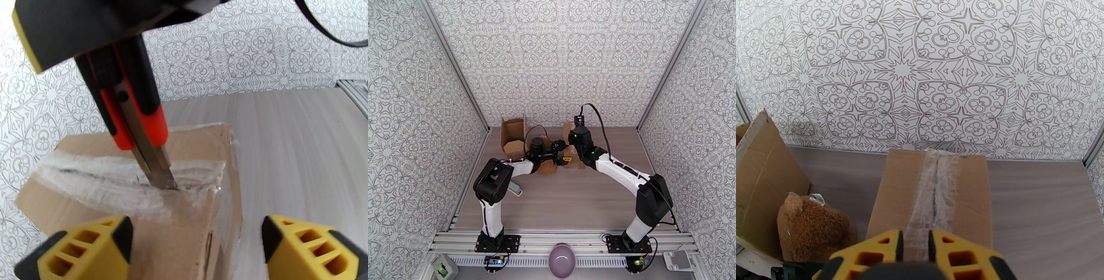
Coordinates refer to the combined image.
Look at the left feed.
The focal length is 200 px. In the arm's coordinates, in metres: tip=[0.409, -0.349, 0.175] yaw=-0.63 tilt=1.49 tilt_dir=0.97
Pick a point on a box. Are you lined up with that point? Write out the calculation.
Box: pixel (92, 203)
Where the gripper would land if lowered vertically: (199, 229)
Gap right in the picture ≈ -0.083 m
Gap up in the picture ≈ 0.026 m
Picture right, in the arm's axes = (cos(yaw), sin(yaw)) = (cos(-0.63), sin(-0.63)) = (0.808, -0.589)
Picture up, in the arm's axes = (-sin(yaw), cos(yaw)) = (0.589, 0.808)
Move = gap right · picture right + gap up · picture up = -0.083 · (0.808, -0.589) + 0.026 · (0.589, 0.808) = (-0.052, 0.070) m
Target = tip + move = (0.409, -0.349) + (-0.052, 0.070) = (0.357, -0.279) m
Length of the move = √((-0.052)² + 0.070²) = 0.087 m
Lined up (within 0.02 m)? 0.087 ≥ 0.02, so no
